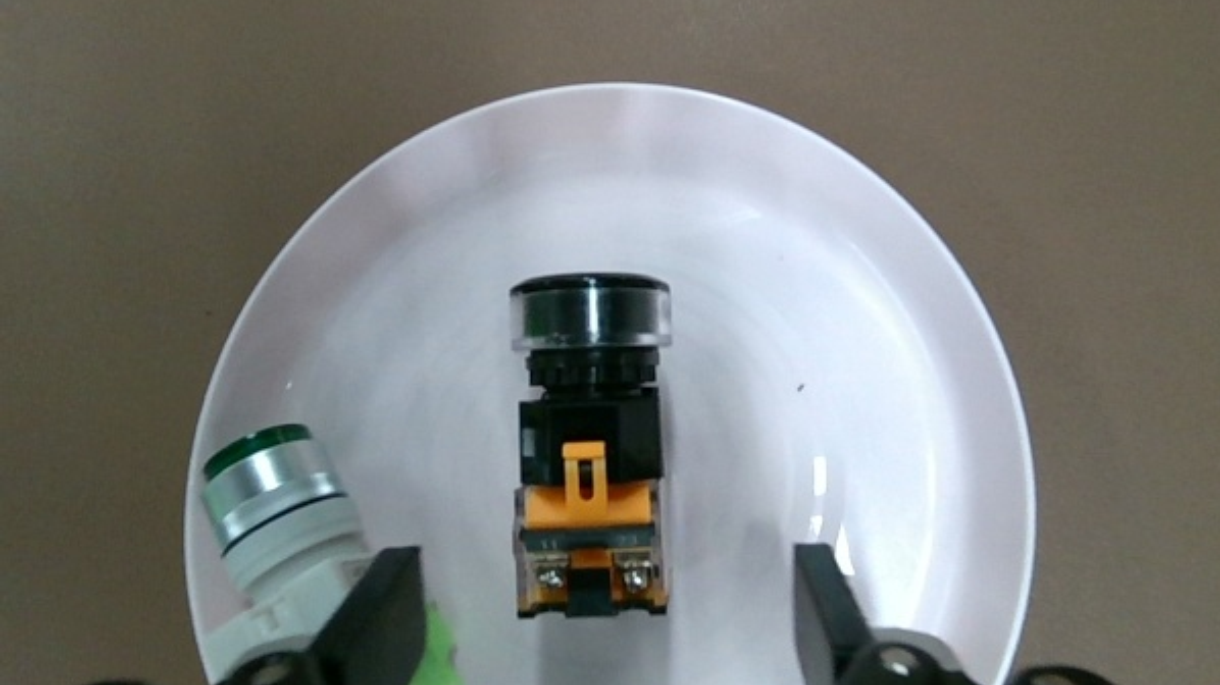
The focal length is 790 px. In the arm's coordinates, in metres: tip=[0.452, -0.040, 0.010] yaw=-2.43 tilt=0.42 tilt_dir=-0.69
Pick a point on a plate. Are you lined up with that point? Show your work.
Plate: at (857, 327)
Where the gripper would land: (605, 575)
Error right in the image ≈ 0.058 m
Error up in the image ≈ 0.055 m
Image right, in the arm's axes = (cos(yaw), sin(yaw)) = (cos(-2.43), sin(-2.43)) = (-0.757, -0.653)
Image up, in the arm's axes = (-sin(yaw), cos(yaw)) = (0.653, -0.757)
Move = error right × image right + error up × image up = 0.058 × (-0.757, -0.653) + 0.055 × (0.653, -0.757) = (-0.008, -0.080) m
Target = tip + move = (0.452, -0.040) + (-0.008, -0.080) = (0.444, -0.120) m
Distance to move = √((-0.008)² + (-0.080)²) = 0.080 m
Lined up (within 0.02 m)? 0.080 ≥ 0.02, so no
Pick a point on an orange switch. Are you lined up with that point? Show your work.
Orange switch: at (590, 449)
Where the gripper would land: (605, 575)
Error right in the image ≈ -0.001 m
Error up in the image ≈ 0.025 m
Image right, in the arm's axes = (cos(yaw), sin(yaw)) = (cos(-2.43), sin(-2.43)) = (-0.757, -0.653)
Image up, in the arm's axes = (-sin(yaw), cos(yaw)) = (0.653, -0.757)
Move = error right × image right + error up × image up = -0.001 × (-0.757, -0.653) + 0.025 × (0.653, -0.757) = (0.017, -0.018) m
Target = tip + move = (0.452, -0.040) + (0.017, -0.018) = (0.469, -0.058) m
Distance to move = √(0.017² + (-0.018)²) = 0.025 m
Lined up (within 0.02 m)? 0.025 ≥ 0.02, so no
